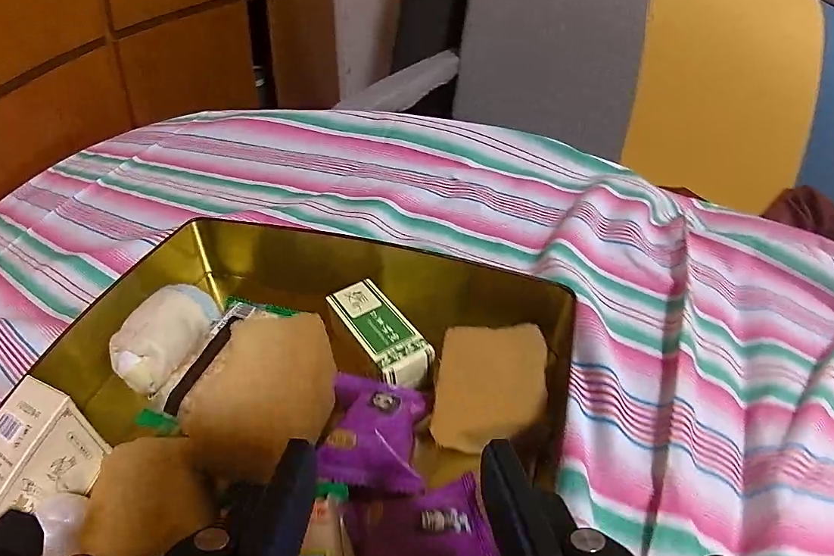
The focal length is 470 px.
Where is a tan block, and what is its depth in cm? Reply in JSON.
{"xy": [492, 385], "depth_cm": 21.9}
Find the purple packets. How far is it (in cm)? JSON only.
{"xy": [378, 426], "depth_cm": 20.9}
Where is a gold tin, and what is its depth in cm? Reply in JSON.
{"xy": [378, 252], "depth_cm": 28.4}
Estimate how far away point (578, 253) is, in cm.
33.1
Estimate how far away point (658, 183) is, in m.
0.803
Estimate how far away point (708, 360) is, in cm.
26.3
